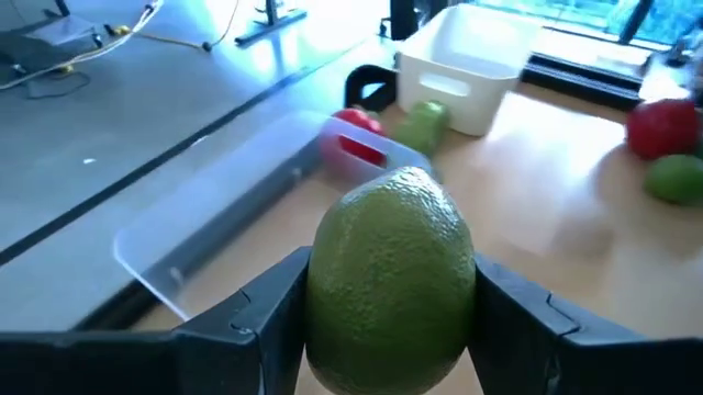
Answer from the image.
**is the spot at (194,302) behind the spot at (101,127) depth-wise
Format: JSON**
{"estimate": false}

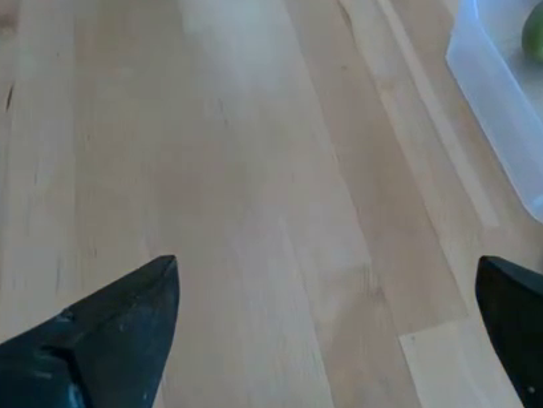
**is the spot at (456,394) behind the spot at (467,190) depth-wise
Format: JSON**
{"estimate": false}

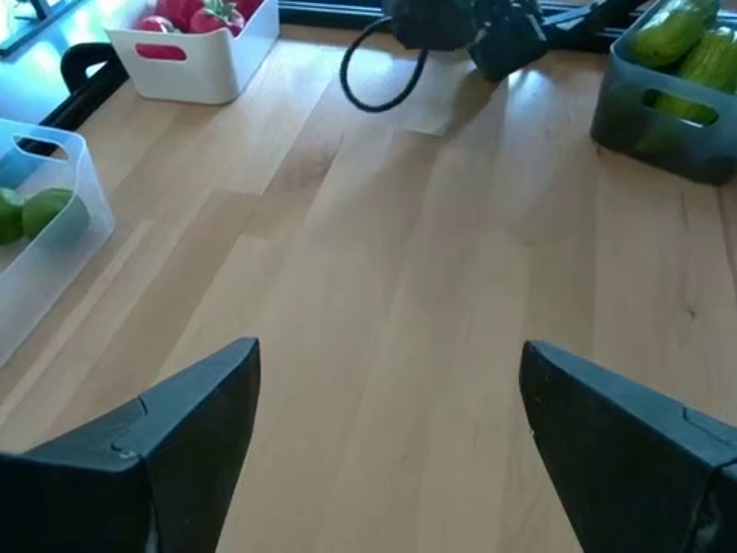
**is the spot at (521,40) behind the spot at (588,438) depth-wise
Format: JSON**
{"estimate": true}

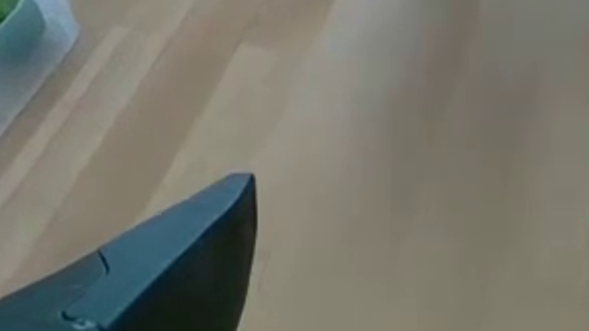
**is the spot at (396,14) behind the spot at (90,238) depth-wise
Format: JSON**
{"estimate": true}

